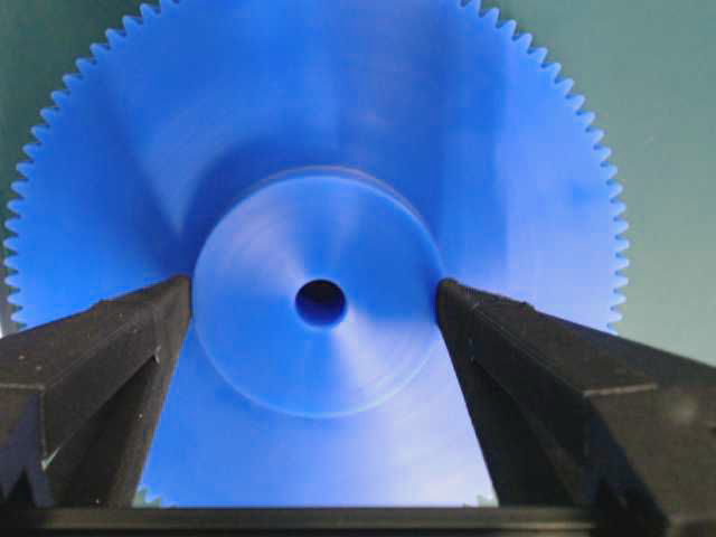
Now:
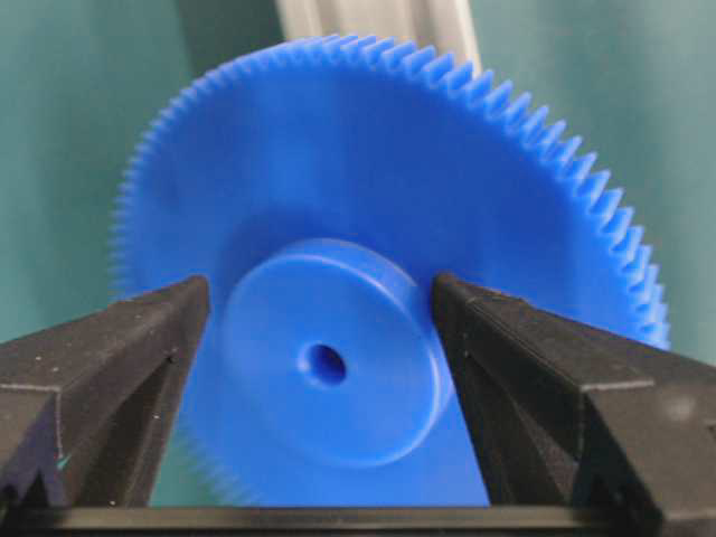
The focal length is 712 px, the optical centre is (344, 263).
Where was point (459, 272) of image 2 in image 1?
moved
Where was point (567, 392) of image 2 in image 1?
on the gripper
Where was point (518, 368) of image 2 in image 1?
on the gripper
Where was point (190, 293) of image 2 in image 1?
on the gripper
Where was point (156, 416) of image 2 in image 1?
on the gripper
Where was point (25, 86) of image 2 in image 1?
out of view
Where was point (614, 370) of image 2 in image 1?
on the gripper
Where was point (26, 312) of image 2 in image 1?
out of view
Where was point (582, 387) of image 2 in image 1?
on the gripper
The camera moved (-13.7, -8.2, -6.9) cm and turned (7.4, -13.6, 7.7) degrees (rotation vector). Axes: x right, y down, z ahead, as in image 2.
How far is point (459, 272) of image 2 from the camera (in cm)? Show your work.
Match in image 1: it moved, so can't triangulate
Estimated depth ~ 17.0 cm
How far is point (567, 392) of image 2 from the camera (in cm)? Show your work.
Match in image 1: it moves with the camera, so can't triangulate
Estimated depth ~ 9.5 cm
